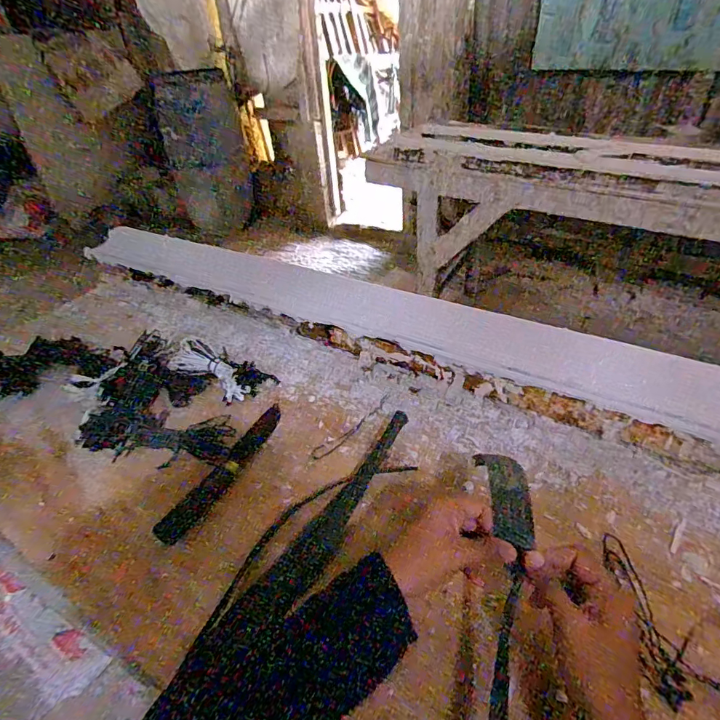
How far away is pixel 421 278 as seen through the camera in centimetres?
159.8

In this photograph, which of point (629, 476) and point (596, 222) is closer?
point (629, 476)

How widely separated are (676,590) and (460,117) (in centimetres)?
198.2

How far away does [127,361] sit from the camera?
1.990 ft

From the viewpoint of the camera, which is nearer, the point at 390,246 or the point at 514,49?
the point at 514,49

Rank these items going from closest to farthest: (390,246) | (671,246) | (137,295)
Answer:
(137,295), (671,246), (390,246)

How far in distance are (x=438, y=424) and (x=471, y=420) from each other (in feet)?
0.145

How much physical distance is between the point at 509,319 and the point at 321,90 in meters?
2.283

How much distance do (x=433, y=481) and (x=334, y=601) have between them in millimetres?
167

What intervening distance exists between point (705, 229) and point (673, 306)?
235 millimetres

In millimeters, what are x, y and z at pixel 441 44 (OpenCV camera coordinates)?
(337, -1300, 1819)

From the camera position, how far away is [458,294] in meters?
1.576

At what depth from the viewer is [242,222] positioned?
2.764 meters

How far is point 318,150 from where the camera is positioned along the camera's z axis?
8.456ft

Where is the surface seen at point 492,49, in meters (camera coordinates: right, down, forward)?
(0.585, -1.370, 1.944)

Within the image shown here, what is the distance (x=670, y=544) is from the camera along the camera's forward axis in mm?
436

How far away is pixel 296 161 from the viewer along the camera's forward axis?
8.890 ft

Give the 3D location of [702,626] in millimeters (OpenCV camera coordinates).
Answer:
(295, 230, 381)

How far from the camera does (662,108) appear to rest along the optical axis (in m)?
1.756

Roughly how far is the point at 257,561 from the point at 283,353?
0.339 metres

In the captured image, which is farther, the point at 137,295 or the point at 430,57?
the point at 430,57

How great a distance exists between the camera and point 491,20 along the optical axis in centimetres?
188.9

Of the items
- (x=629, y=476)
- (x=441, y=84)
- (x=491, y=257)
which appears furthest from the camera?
(x=441, y=84)
